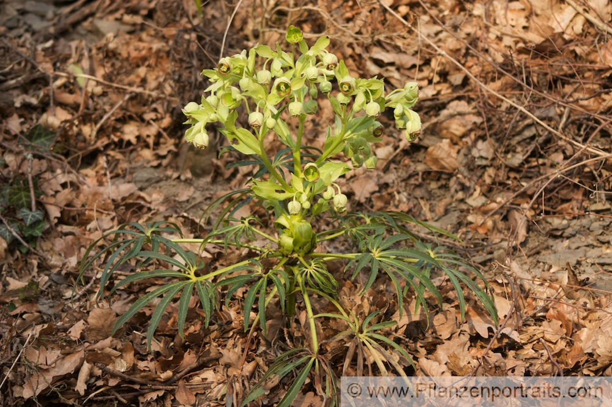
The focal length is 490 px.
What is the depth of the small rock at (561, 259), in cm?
259.8
